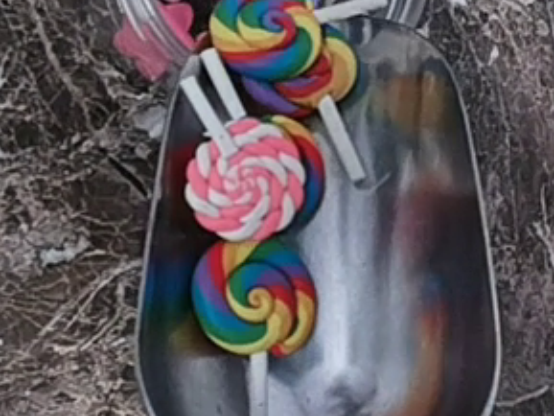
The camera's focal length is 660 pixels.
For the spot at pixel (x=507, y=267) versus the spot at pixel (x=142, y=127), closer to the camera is the spot at pixel (x=142, y=127).
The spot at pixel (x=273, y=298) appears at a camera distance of 12.2 centimetres.
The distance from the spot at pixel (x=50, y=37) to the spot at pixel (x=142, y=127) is 4.1 centimetres.
